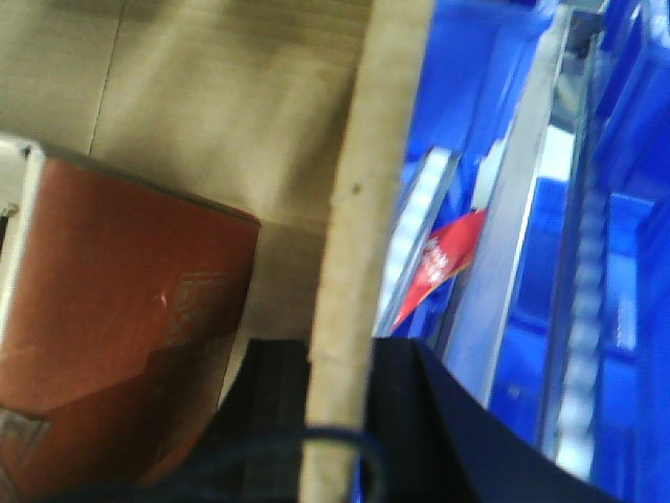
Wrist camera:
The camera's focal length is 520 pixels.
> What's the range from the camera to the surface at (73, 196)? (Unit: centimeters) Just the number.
12.2
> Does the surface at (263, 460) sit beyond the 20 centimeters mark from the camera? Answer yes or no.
no
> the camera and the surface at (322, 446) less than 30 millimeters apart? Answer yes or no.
no
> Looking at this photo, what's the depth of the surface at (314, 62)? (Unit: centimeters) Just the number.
25.1
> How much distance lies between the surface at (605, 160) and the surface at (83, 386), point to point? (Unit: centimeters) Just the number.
56.5
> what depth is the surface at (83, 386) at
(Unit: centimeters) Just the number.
14.0
